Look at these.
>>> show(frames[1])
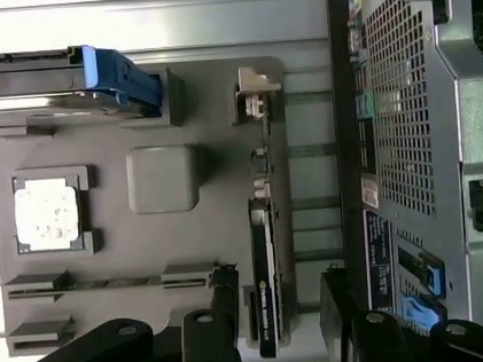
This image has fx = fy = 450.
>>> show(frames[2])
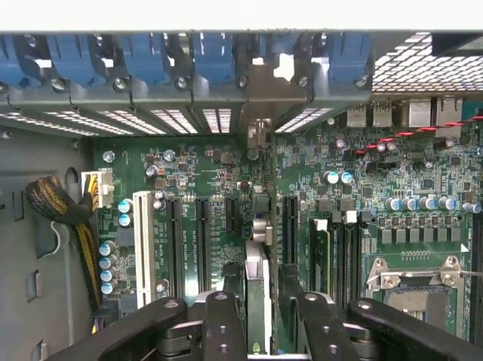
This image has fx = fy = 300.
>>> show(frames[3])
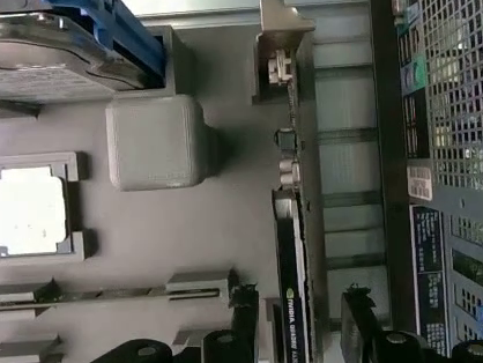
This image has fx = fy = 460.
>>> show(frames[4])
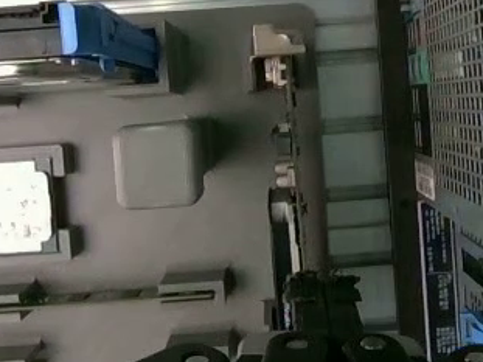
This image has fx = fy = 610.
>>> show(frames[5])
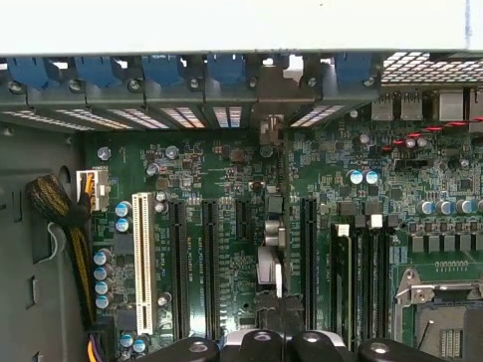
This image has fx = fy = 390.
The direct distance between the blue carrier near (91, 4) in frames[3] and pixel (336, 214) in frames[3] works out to 7.6 in.
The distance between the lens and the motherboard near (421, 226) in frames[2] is 8.6 in.
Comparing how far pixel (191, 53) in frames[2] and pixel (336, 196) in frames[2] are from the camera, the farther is pixel (336, 196) in frames[2].
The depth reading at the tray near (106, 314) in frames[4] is 14.4 in.
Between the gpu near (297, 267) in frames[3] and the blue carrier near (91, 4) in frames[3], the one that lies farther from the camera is the gpu.
